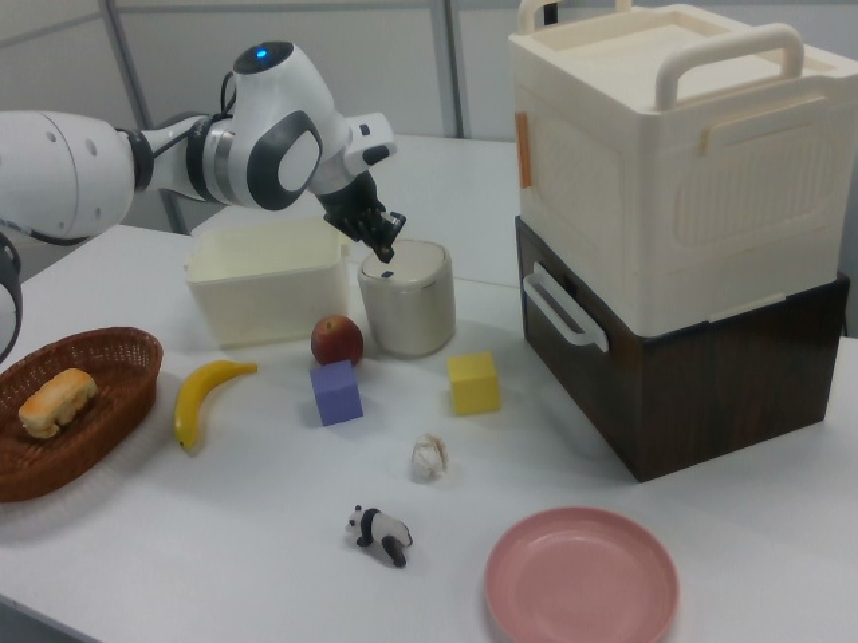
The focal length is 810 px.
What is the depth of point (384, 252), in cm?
112.8
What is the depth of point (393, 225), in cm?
105.0
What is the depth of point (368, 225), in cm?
106.6
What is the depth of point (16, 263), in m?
0.610
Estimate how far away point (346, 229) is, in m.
1.112
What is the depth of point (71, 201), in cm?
66.0
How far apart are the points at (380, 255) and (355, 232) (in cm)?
5.9
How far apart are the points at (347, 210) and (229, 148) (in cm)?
20.1
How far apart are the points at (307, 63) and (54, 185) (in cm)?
34.1
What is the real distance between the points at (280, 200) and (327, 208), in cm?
15.0
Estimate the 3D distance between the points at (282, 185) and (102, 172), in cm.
22.4
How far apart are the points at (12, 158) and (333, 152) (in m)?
0.392
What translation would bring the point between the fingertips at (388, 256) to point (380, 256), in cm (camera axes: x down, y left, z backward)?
0.1, 1.1, 1.4
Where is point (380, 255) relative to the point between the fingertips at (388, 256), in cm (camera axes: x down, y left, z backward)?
-0.1, 1.0, 1.5
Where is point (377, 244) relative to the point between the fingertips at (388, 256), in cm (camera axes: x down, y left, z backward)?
-1.3, 1.2, 4.7
